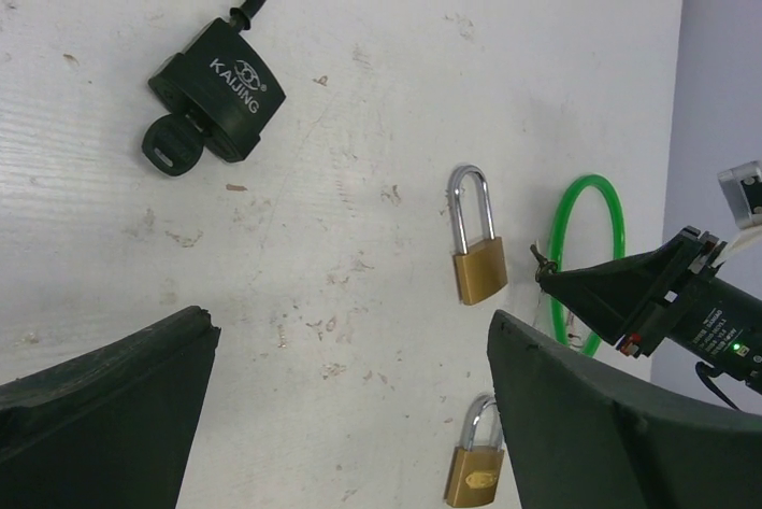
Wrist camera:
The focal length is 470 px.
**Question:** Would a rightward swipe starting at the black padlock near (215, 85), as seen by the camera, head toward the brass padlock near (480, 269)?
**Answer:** yes

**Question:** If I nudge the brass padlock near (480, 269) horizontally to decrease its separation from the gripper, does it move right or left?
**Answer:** left

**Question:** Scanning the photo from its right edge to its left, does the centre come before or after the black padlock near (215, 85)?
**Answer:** before

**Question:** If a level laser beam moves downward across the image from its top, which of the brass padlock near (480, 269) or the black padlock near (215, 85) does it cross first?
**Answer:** the black padlock

